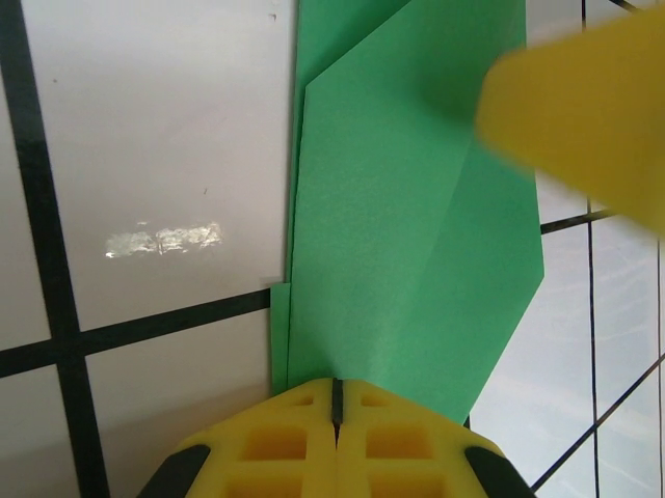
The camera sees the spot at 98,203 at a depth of 6.6 cm.
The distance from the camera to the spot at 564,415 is 17.4 cm.
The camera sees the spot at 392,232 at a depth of 9.9 cm.
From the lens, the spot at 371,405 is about 8.0 cm away.
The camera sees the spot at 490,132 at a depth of 7.4 cm.
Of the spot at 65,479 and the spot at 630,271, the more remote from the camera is the spot at 630,271.
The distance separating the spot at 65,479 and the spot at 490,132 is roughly 9.2 cm.
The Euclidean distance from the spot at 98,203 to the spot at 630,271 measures 24.9 cm.
